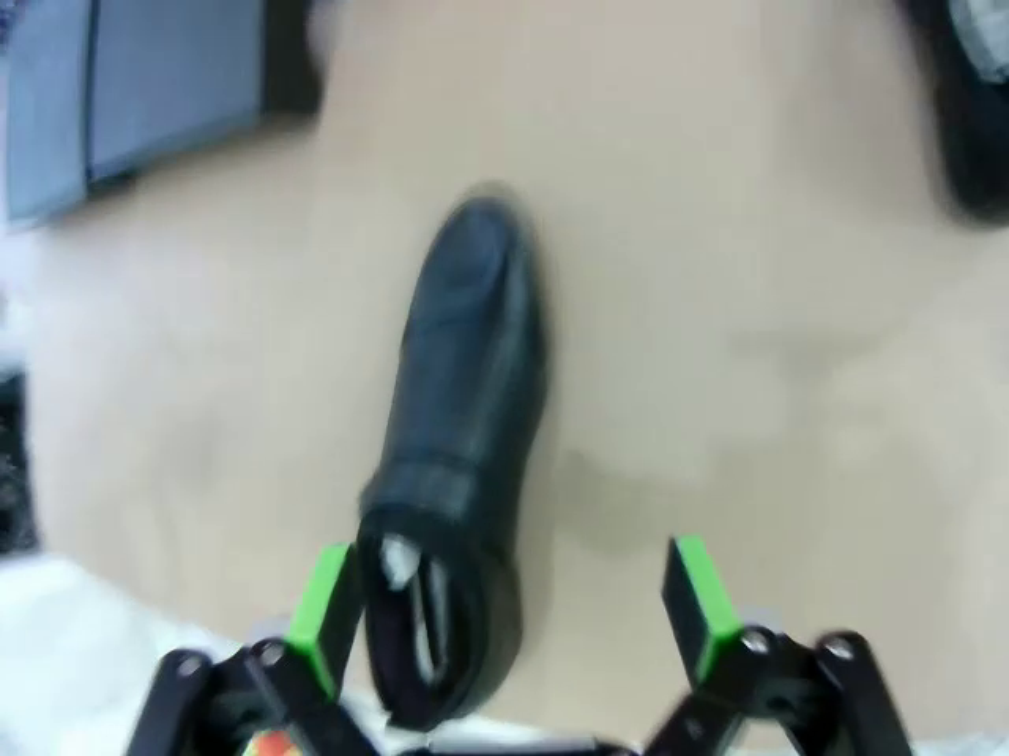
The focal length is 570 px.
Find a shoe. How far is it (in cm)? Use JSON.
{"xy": [439, 503], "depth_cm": 24.1}
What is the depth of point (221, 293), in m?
0.394
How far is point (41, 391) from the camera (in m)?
0.511
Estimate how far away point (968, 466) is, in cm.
23.4
